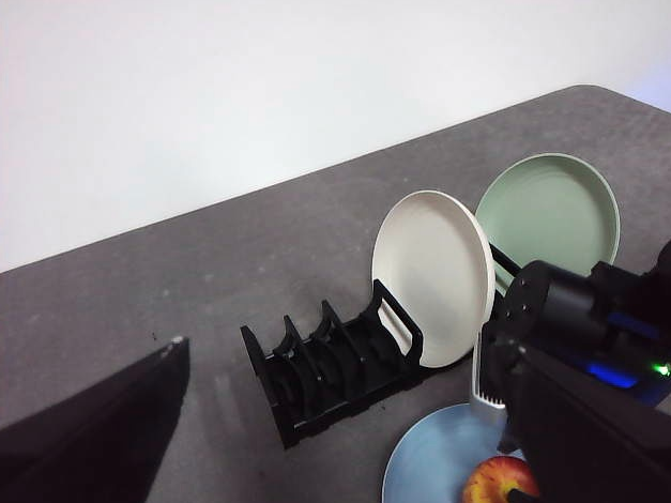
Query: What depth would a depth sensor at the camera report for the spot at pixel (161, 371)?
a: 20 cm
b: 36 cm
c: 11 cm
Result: c
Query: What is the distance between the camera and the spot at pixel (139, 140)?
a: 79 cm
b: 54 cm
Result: a
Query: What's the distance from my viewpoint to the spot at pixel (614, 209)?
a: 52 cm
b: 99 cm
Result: a
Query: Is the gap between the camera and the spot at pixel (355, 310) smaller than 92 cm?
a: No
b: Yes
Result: b
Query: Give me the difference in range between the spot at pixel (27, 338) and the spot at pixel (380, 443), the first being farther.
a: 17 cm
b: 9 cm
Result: a
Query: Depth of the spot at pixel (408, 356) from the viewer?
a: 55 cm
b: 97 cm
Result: a
